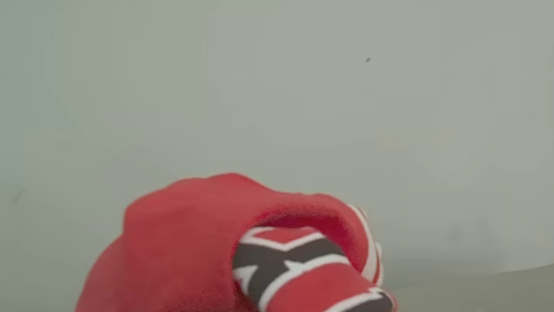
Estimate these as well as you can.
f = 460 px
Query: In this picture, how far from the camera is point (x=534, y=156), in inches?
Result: Around 29 in.
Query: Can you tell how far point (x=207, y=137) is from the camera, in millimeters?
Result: Around 491 mm.
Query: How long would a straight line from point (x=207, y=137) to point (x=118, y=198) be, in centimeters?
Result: Around 11 cm.
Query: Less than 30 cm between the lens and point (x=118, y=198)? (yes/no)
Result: No.
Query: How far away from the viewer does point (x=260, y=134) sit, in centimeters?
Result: Around 51 cm.
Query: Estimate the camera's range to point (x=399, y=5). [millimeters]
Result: Around 525 mm.
